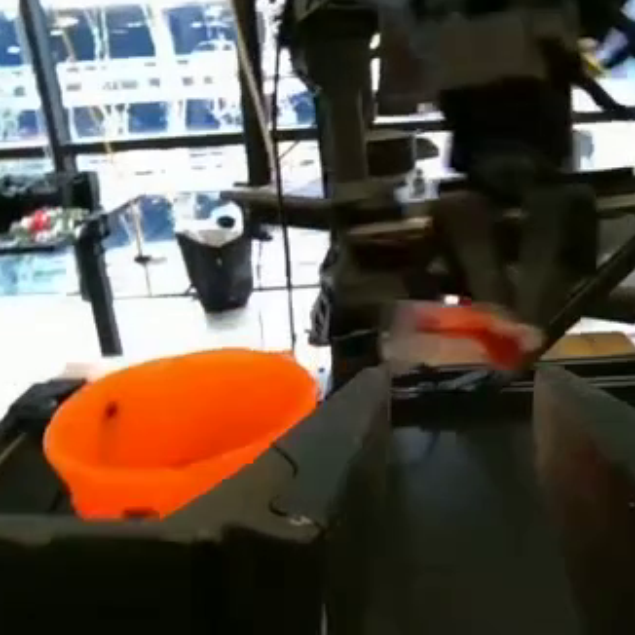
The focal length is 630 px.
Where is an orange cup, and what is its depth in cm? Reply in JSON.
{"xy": [176, 419], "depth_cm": 50.7}
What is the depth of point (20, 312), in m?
3.429
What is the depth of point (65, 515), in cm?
52.6
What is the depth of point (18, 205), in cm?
199.2
